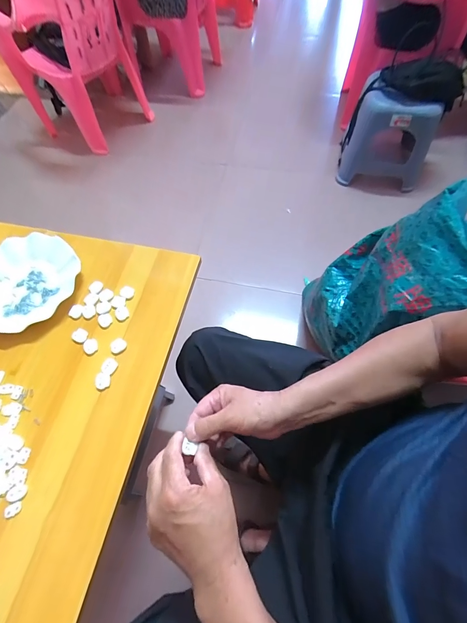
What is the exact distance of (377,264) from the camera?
24.75 inches

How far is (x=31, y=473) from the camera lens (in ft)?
1.31

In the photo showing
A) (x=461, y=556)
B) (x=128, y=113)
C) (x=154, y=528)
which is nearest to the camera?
(x=461, y=556)

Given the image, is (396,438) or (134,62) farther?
(134,62)

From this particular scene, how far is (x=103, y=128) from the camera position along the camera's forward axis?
6.280ft

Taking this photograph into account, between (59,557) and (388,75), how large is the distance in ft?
4.89

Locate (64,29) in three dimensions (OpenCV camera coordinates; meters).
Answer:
(-0.595, -0.994, 1.095)

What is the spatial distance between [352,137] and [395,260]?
800 millimetres

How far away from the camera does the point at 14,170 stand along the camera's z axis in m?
1.57

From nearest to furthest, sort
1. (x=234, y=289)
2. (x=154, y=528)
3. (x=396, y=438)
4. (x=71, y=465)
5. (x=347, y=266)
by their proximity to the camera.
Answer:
1. (x=154, y=528)
2. (x=396, y=438)
3. (x=71, y=465)
4. (x=347, y=266)
5. (x=234, y=289)

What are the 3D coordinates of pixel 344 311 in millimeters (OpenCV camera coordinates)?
(252, 1, 706)

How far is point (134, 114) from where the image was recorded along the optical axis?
176.3 centimetres

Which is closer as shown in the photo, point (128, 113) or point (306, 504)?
point (306, 504)

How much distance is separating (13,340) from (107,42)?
53.04 inches

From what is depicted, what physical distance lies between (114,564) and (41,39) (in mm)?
1817

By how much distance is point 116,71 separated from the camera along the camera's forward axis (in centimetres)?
155.4

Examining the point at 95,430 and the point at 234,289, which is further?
the point at 234,289

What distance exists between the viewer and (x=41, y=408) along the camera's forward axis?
1.423ft

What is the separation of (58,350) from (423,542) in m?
0.49

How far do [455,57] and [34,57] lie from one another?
155.3cm

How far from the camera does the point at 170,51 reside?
161.5 centimetres

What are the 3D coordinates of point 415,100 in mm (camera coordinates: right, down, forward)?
(626, -724, 1068)

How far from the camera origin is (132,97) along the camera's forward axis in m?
1.65
